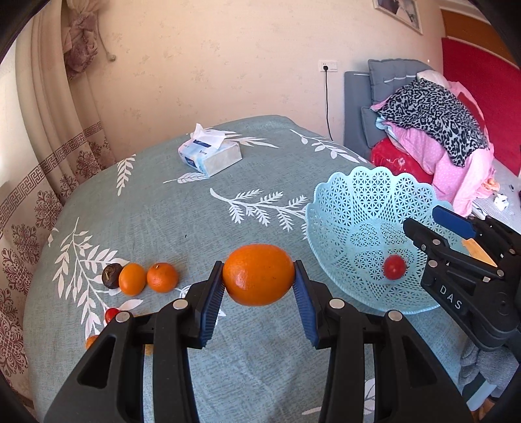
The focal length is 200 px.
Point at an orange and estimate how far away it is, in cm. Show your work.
Location: (257, 272)
Endpoints: (222, 274), (294, 274)
Apparent size = 294 − 222 = 72 px
Actual size ≈ 3.9 cm
Depth = focal length × actual size ÷ apparent size = 200 × 3.9 ÷ 72 = 10.8 cm
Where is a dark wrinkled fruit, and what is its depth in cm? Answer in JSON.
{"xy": [111, 272], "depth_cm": 21.9}
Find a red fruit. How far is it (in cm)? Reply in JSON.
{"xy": [395, 266], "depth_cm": 17.9}
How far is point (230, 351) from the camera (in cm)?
16.2
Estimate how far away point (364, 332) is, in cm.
6.2
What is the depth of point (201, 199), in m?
0.343
